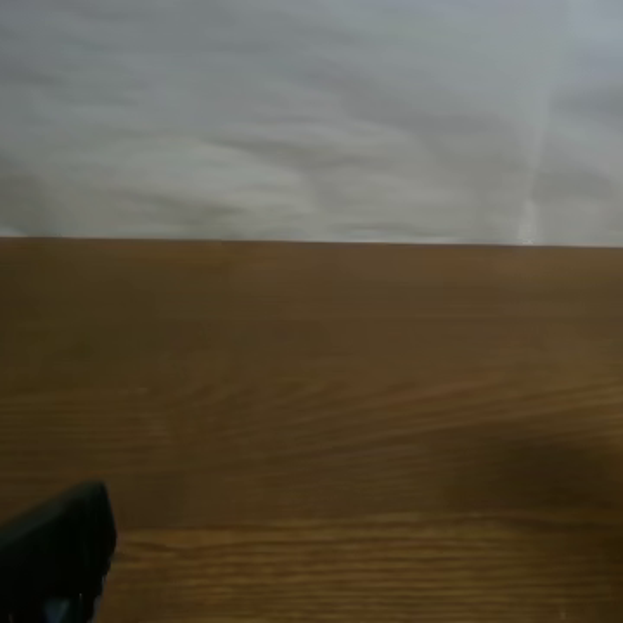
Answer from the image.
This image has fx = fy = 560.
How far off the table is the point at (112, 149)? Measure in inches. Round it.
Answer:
4
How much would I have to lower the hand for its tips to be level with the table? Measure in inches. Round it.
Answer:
7
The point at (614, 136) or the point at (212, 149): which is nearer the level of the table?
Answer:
point at (212, 149)
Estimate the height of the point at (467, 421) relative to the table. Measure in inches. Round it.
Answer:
0
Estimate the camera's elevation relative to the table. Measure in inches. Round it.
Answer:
10
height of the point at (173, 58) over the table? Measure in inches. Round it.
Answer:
7
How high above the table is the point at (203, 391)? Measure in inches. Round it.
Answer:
0
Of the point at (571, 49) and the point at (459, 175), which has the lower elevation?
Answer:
point at (459, 175)
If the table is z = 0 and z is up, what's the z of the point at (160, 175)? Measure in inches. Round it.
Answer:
3
